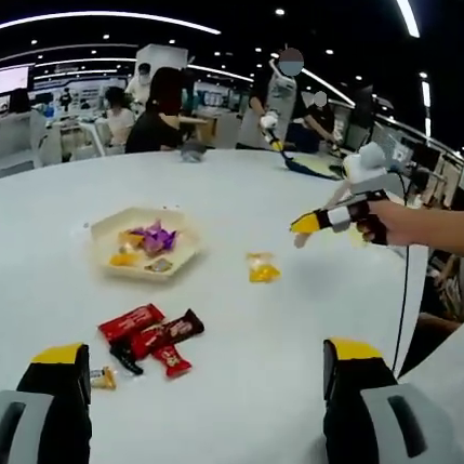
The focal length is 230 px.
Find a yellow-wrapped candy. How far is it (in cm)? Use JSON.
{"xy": [263, 267], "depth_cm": 38.8}
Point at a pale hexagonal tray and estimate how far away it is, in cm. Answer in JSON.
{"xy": [185, 255], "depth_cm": 40.3}
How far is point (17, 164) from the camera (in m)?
1.229
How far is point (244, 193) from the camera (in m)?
0.712
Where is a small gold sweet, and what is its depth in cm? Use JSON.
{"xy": [104, 378], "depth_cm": 20.1}
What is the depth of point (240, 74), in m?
4.648
